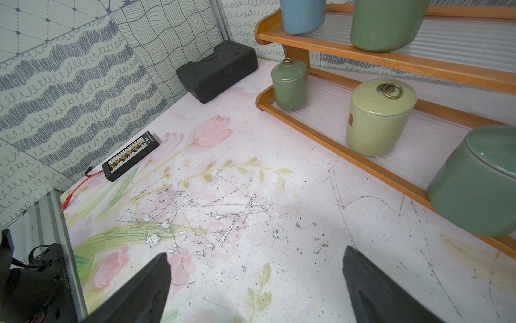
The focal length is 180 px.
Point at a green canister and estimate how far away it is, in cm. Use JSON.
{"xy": [289, 73], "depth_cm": 36.6}
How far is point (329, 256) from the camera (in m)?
0.247
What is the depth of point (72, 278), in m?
0.325
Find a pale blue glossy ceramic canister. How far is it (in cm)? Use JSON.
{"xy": [303, 14], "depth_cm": 29.1}
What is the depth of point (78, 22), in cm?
43.0
